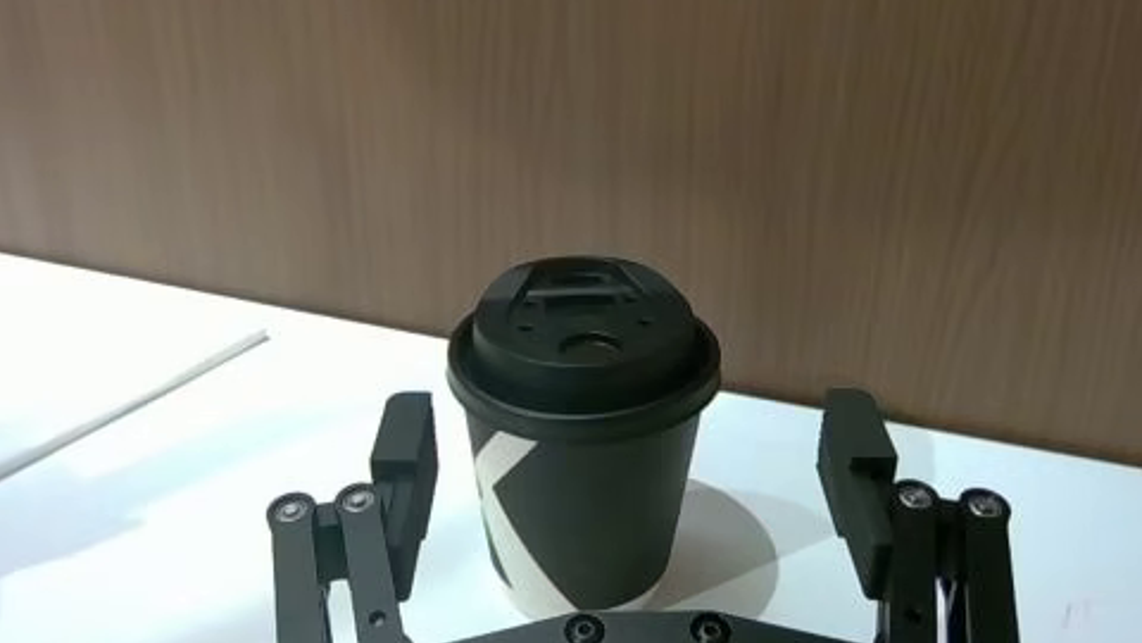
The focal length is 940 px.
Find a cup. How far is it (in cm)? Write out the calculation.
Location: (584, 365)
Endpoints: (472, 437), (693, 437)
Apparent span = 693 - 472 = 221 px
Physical span: about 6.9 cm
Depth = focal length * physical span / apparent span = 940 * 6.9 / 221 = 29.3 cm
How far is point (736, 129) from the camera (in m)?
0.41
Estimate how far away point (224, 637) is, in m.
0.32
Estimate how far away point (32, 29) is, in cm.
52.0
